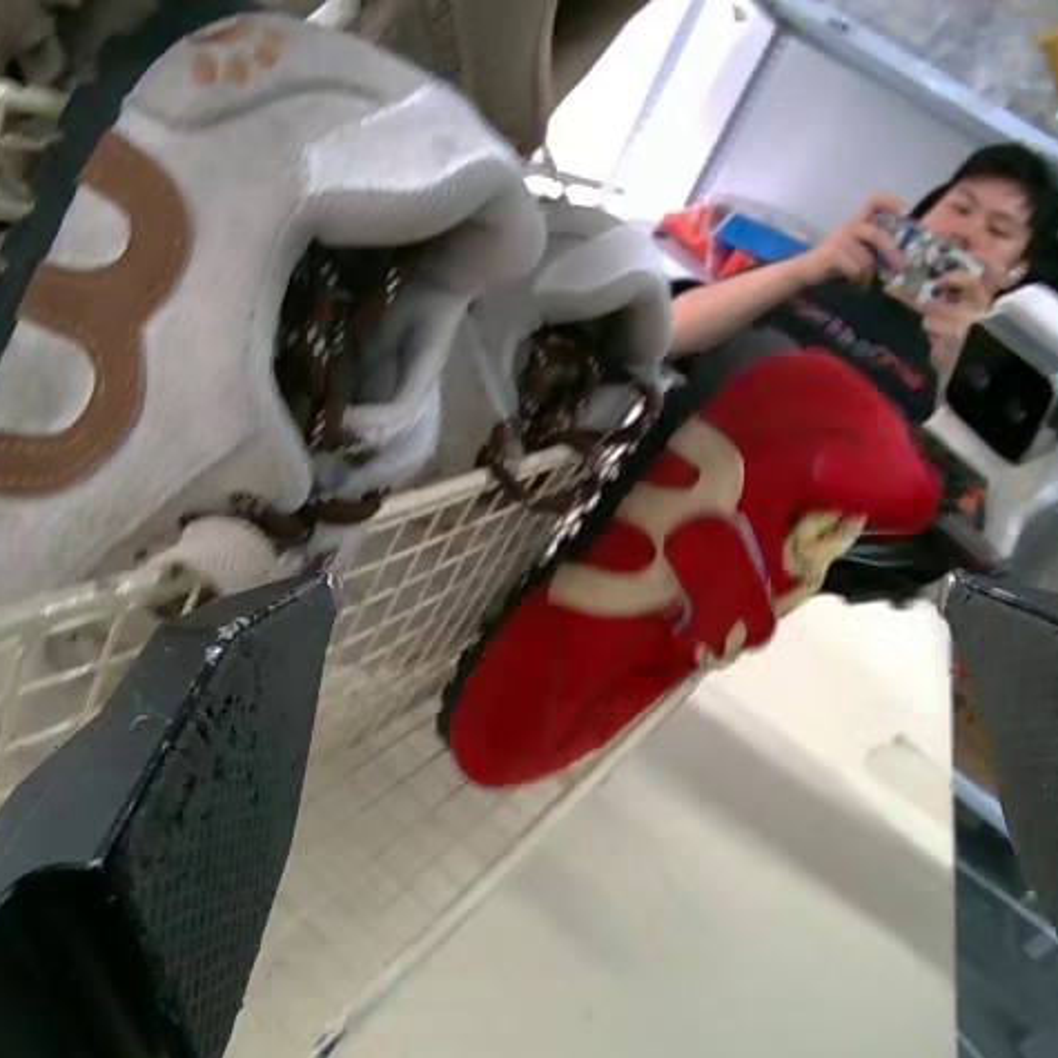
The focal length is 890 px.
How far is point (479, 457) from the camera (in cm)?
21.9
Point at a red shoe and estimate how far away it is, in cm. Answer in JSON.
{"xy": [796, 462], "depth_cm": 23.6}
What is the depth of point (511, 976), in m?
0.271
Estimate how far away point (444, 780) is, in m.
0.318
